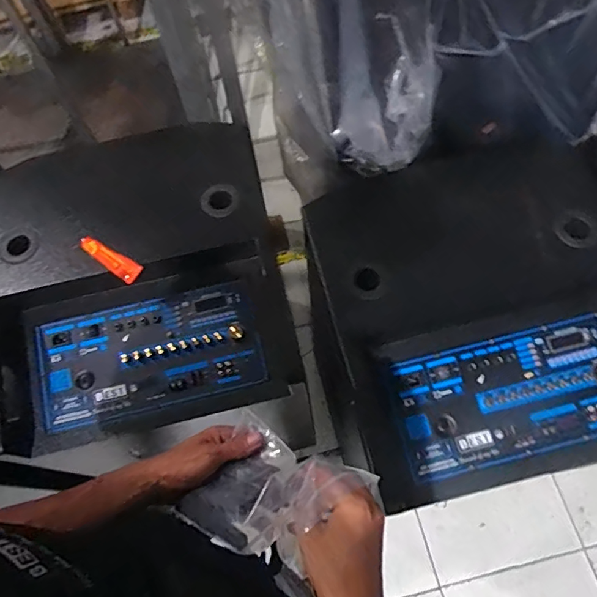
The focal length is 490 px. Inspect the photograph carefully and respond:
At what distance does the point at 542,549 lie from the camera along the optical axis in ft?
4.12

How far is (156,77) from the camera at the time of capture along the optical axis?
1.74 metres

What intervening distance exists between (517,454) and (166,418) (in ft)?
1.81

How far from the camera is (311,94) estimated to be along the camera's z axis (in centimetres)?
106.1

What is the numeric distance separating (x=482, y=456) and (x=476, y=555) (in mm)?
702

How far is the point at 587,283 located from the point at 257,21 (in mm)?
1523

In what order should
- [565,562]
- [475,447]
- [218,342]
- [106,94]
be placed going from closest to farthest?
[475,447]
[218,342]
[565,562]
[106,94]

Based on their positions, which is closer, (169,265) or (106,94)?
(169,265)

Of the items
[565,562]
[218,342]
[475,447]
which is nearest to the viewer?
[475,447]

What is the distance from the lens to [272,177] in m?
1.70

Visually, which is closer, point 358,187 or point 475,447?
point 475,447

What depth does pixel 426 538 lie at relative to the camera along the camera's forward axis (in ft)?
4.19

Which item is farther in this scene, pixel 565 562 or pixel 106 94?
pixel 106 94

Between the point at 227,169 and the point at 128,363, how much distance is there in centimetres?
39.1

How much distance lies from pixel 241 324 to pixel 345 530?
46.4cm

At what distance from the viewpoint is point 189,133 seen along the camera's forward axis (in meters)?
0.88

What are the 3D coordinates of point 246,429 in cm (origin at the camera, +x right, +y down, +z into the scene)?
(-5.8, 14.7, 54.6)

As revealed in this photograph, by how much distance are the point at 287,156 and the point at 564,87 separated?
633 millimetres

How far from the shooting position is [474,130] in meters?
0.85

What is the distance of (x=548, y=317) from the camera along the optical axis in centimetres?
78.1

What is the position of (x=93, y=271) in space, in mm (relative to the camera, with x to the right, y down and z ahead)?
(-331, -44, 790)

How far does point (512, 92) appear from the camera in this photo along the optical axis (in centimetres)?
80.8

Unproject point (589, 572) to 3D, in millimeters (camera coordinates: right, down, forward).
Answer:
(738, 696, 1236)
